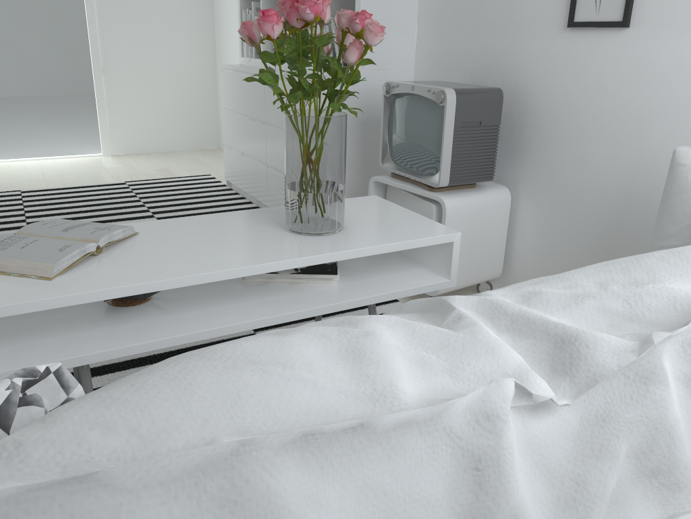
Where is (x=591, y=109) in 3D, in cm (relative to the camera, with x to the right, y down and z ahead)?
(83, -50, 201)

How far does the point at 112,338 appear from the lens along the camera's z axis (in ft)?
4.29

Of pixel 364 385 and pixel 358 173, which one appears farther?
pixel 358 173

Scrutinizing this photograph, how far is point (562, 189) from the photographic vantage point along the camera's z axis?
2.16 metres

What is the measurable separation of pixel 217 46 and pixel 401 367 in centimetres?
549

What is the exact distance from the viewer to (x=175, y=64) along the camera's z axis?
522 cm

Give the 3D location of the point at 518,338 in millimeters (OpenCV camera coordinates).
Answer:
(97, 44, 336)

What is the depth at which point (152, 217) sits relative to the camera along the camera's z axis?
346 centimetres

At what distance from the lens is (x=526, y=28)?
220cm

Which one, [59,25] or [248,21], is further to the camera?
[59,25]

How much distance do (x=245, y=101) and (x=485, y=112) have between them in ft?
6.25

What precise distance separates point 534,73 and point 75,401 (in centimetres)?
227

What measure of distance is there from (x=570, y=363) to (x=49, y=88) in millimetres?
10990

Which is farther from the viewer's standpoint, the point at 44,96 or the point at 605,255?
the point at 44,96

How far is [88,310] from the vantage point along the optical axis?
56.5 inches

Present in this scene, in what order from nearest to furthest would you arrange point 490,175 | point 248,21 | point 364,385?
1. point 364,385
2. point 248,21
3. point 490,175

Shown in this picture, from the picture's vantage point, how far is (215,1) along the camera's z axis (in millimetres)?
5166

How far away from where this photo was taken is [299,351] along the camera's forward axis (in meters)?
0.27

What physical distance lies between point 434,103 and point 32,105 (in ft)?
26.3

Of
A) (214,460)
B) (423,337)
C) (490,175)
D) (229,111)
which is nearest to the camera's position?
(214,460)

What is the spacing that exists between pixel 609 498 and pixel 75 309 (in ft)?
4.50

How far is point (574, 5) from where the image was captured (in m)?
1.99

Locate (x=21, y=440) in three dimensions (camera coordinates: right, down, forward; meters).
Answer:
(-0.09, 0.05, 0.17)
